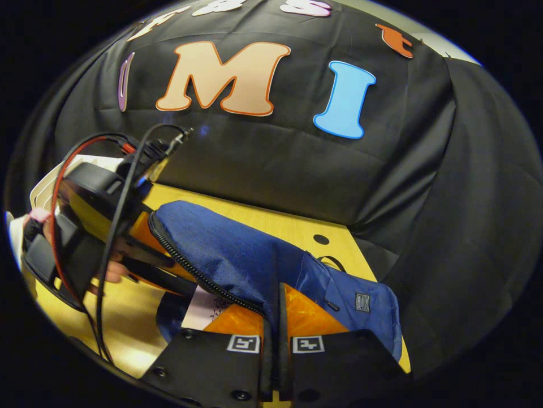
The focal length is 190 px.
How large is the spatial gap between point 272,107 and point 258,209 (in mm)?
378

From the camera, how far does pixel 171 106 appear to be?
444 mm

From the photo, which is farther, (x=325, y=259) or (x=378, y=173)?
(x=378, y=173)

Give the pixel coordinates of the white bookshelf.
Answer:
[41, 190]

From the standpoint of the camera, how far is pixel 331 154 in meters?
0.526

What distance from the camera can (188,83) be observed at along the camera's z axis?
39.8 cm

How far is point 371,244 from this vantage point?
680 millimetres

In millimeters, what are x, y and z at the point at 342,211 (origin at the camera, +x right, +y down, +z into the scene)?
(256, 28, 623)

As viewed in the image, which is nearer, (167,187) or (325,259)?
(325,259)

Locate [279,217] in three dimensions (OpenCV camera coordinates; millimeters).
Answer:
(27, 51, 611)

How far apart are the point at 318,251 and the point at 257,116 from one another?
1.571 feet

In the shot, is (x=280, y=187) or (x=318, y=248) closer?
(x=318, y=248)

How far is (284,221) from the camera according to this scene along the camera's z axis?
0.591m

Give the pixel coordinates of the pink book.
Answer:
(210,299)

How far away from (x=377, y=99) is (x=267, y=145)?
409mm

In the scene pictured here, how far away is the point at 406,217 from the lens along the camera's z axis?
2.039 feet

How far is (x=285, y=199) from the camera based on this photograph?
615mm

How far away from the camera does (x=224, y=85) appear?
16.45 inches

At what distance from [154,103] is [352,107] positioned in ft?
2.168
